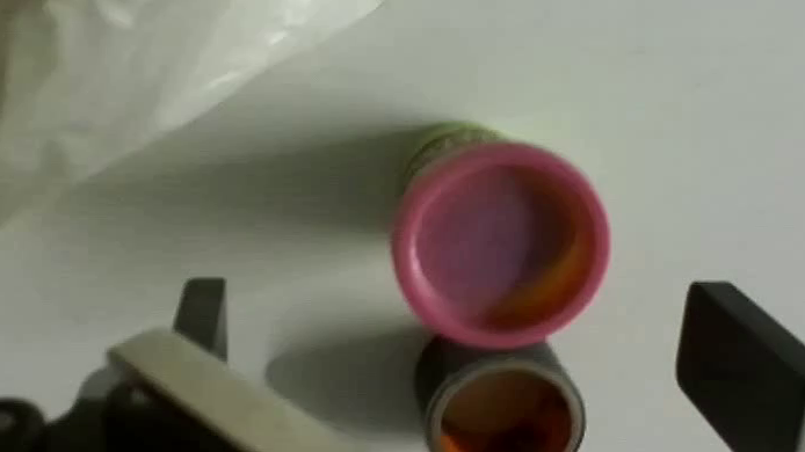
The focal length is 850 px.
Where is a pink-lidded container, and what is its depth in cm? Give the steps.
Position in the image: (501, 239)
Opposite edges: (399, 209), (600, 281)
Apparent span = √((600 - 399)² + (281 - 209)²) = 214 px
Actual span ≈ 5.0 cm
Distance = focal length · actual span / apparent span = 850 · 5.0 / 214 = 19.9 cm
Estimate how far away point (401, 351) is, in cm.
26.6
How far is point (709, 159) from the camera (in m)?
0.243
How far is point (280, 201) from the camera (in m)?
0.250
